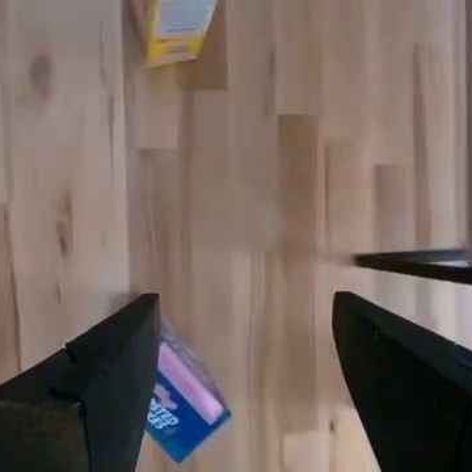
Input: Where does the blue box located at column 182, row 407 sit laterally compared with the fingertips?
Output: It's 1.1 inches left.
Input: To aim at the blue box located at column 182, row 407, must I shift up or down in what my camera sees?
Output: Down from the camera's view.
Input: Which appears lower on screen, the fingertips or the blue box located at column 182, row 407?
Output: The blue box located at column 182, row 407 is lower in the photo.
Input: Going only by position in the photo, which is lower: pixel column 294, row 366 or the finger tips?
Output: In the photo, pixel column 294, row 366 appears lower than the finger tips.
